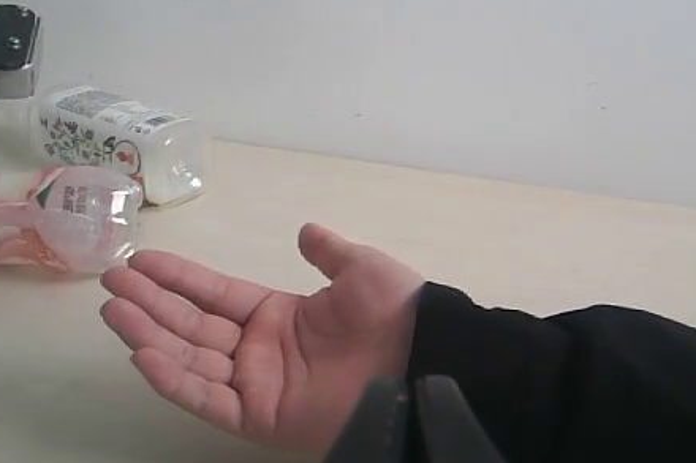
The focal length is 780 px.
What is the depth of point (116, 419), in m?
0.393
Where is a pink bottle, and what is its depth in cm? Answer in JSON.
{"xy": [46, 218], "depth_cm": 45.1}
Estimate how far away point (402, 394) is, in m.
0.108
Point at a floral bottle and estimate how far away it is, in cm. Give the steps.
Location: (125, 138)
Edges: (35, 118), (206, 174)
Apparent size = sqrt((206 - 35)**2 + (174 - 118)**2) = 180 px
Real size ~ 13.7 cm
Depth = focal length * real size / apparent size = 780 * 13.7 / 180 = 59.4 cm
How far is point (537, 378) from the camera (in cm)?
26.3
